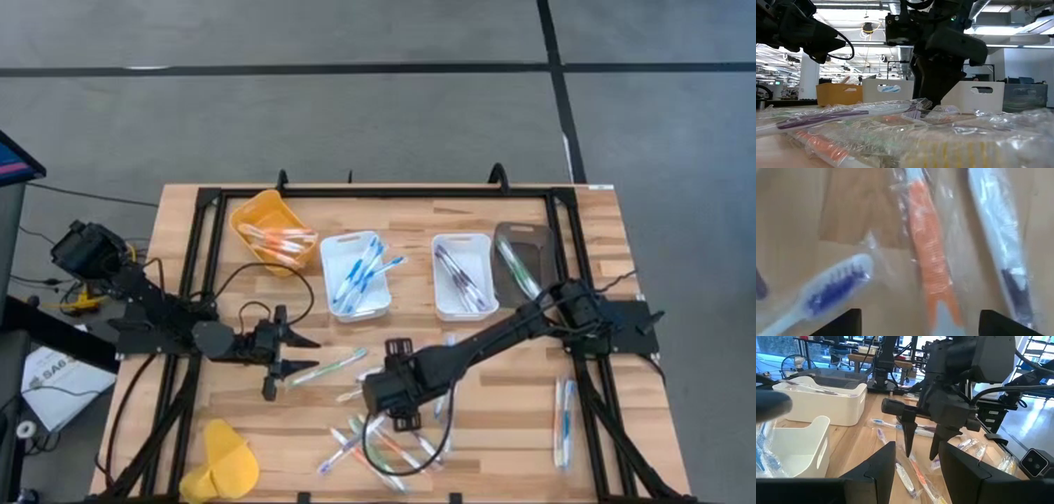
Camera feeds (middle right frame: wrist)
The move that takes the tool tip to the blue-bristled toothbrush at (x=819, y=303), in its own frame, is 4.0cm to the left, 0.4cm up and 0.7cm forward.
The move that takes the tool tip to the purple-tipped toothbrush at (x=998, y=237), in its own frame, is 3.5cm to the right, 2.6cm up and 2.7cm forward.
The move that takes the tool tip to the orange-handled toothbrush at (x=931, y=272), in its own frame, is 0.5cm to the right, 1.3cm up and 1.9cm forward.
